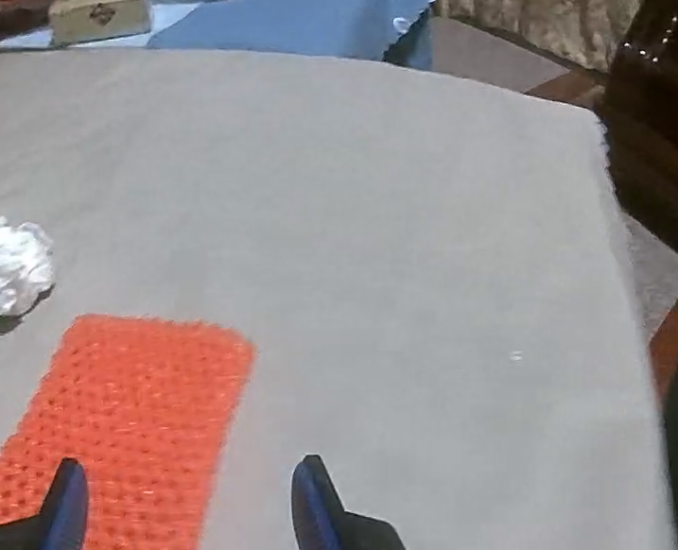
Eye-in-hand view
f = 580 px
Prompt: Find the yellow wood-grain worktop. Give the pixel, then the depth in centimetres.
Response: There isn't a yellow wood-grain worktop in this view.

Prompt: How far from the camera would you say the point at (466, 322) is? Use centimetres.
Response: The range from the camera to the point at (466, 322) is 31.6 cm.

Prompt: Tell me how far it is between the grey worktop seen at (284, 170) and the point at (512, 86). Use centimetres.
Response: The grey worktop seen at (284, 170) and the point at (512, 86) sit about 159.7 cm from each other.

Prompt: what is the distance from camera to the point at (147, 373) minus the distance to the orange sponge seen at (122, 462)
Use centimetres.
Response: In this image, the point at (147, 373) is behind the orange sponge seen at (122, 462) by roughly 3.4 cm.

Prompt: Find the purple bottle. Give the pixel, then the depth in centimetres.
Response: I don't see the purple bottle anywhere in the frame.

